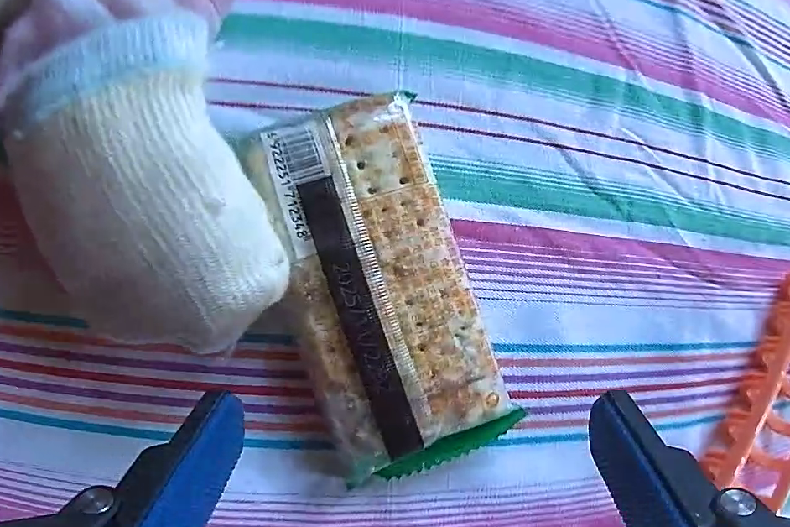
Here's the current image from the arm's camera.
Q: Depth estimate for the cracker pack @ (x=391, y=270), please.
A: 13.8 centimetres
Q: For my lab report, what is the width of the cracker pack @ (x=391, y=270)?
A: 4.9 centimetres
Q: In the real world, how long is the cracker pack @ (x=391, y=270)?
A: 10.3 centimetres
